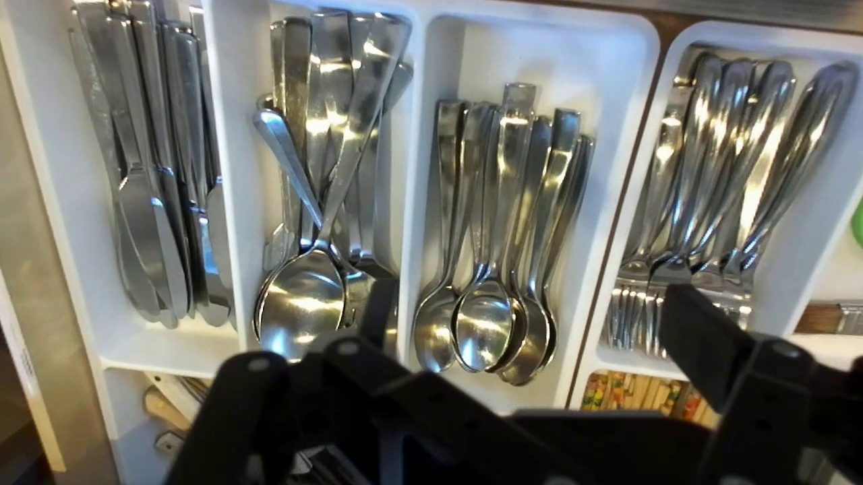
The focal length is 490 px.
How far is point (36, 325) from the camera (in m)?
0.331
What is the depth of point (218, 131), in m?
0.295
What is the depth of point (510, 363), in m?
0.357
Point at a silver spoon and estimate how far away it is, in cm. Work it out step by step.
Pixel: (489, 312)
Edge pixels: (481, 369), (528, 85)
Span in pixels = sqrt((528 - 481)^2 + (369 - 85)^2) = 288 px
Real span ≈ 19.6 cm
Depth = focal length * real span / span in pixels = 490 * 19.6 / 288 = 33.3 cm
